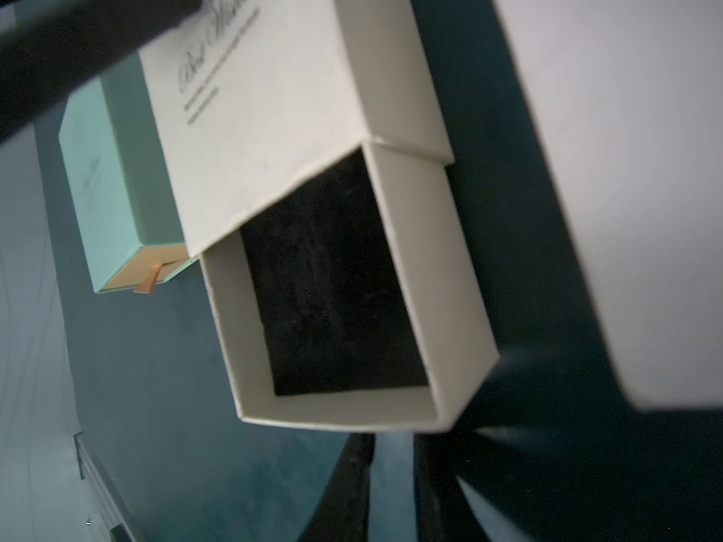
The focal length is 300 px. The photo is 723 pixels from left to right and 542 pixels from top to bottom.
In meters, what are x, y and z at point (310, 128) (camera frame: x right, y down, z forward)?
(-0.010, -0.028, 0.064)

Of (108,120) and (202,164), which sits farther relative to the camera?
(108,120)

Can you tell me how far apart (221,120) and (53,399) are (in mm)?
670

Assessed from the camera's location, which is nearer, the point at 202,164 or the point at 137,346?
the point at 202,164

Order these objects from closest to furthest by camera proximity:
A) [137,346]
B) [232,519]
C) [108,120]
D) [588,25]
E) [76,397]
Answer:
[588,25]
[108,120]
[232,519]
[137,346]
[76,397]

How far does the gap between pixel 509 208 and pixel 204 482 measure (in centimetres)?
25.4

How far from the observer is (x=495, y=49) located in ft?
0.225

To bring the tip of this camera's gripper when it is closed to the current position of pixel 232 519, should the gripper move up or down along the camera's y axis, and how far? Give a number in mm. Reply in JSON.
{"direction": "down", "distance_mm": 95}

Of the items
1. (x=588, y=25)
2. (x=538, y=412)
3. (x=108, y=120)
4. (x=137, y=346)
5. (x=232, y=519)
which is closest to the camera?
(x=588, y=25)

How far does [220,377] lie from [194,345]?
0.108ft

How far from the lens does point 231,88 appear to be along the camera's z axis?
7.9 cm

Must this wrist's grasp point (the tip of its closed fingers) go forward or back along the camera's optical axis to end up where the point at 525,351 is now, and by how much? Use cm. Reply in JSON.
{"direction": "back", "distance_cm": 1.9}

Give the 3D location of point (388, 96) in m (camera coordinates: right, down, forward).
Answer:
(0.006, -0.034, 0.062)

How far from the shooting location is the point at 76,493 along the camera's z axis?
0.568 meters

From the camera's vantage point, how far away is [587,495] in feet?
0.232

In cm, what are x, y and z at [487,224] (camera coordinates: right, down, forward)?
(3.3, -1.1, 7.6)

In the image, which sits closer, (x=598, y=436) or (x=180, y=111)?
(x=598, y=436)

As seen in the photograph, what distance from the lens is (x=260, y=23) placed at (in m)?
0.069

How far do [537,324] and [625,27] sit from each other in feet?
0.187

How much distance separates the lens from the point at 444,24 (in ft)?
0.249

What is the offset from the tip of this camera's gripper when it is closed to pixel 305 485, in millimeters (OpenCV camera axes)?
(-36, 43, 49)

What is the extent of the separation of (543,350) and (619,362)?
0.049 ft

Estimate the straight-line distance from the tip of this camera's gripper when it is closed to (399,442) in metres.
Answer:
0.014

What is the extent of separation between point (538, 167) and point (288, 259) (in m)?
0.073

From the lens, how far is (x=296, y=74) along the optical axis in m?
0.064

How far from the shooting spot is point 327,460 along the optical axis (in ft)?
0.432

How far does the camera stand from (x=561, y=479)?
2.91 inches
